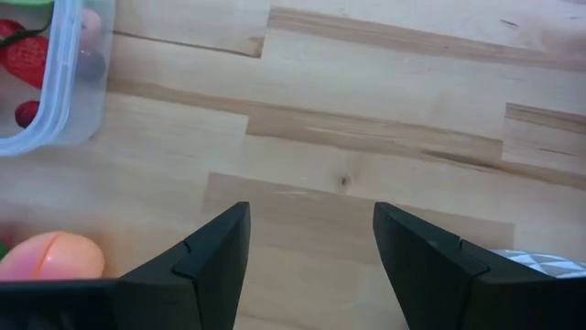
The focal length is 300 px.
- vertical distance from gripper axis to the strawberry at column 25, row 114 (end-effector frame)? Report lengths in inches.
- up by 0.7 inches
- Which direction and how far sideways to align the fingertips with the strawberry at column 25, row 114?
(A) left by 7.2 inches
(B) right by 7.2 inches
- A
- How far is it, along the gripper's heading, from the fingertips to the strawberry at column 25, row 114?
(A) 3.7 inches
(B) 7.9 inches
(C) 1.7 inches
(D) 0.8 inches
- A
